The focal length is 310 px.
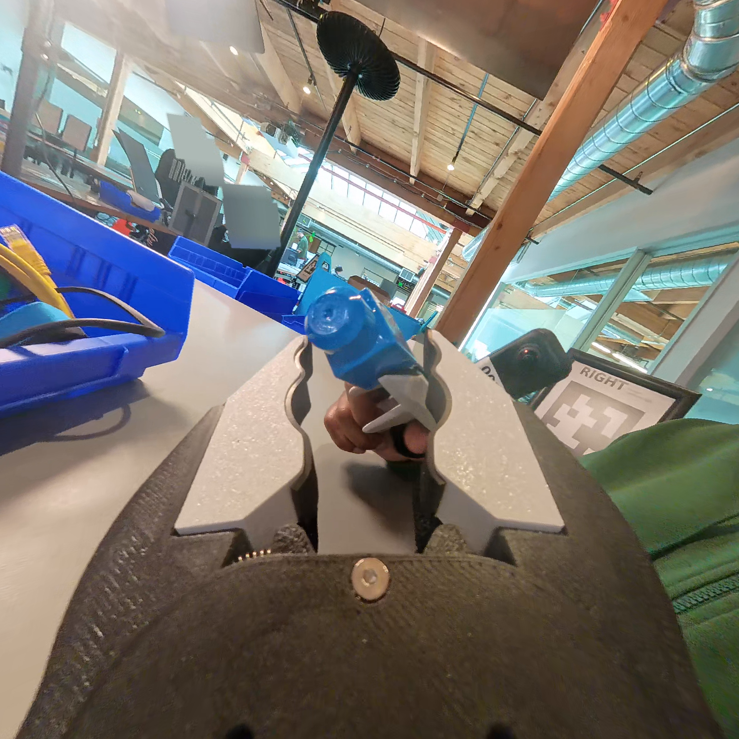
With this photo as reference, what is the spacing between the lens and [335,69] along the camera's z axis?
4.786ft

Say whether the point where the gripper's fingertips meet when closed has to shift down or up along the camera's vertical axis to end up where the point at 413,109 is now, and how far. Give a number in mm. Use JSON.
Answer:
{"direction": "up", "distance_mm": 3368}

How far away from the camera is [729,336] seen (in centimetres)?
165.4

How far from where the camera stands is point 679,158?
257.8 centimetres

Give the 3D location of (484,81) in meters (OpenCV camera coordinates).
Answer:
(1.153, -2.896, 3.112)

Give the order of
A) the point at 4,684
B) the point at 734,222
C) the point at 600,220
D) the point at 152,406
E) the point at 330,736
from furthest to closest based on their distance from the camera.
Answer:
1. the point at 600,220
2. the point at 734,222
3. the point at 152,406
4. the point at 4,684
5. the point at 330,736

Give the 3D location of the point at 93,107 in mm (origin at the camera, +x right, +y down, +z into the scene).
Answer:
(-3993, -3792, 4489)

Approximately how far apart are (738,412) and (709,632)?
6.799ft

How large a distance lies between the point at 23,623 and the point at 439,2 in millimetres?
2655

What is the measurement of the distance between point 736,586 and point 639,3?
2383 millimetres

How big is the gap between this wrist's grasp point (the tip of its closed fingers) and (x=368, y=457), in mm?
216

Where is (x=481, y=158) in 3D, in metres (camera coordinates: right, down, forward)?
(1.611, -3.025, 4.451)

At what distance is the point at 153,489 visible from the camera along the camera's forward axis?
6.8 cm

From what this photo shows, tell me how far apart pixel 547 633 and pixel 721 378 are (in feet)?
7.870

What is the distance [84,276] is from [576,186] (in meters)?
5.223

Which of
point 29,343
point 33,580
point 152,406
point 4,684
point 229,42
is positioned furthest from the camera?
point 229,42

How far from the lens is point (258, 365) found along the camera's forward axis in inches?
16.69

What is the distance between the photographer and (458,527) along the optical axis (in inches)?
2.68

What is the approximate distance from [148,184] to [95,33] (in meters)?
4.307

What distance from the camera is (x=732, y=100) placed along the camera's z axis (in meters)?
2.228

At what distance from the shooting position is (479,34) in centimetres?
171.6

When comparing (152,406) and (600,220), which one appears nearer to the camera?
(152,406)

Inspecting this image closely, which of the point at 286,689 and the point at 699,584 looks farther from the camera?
the point at 699,584

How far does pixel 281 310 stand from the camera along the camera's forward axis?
904 millimetres

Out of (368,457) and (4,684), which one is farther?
(368,457)

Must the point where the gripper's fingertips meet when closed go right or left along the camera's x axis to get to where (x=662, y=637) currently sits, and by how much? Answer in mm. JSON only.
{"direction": "right", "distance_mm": 44}

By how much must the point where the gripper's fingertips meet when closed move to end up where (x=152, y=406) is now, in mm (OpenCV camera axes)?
(-171, 45, 91)
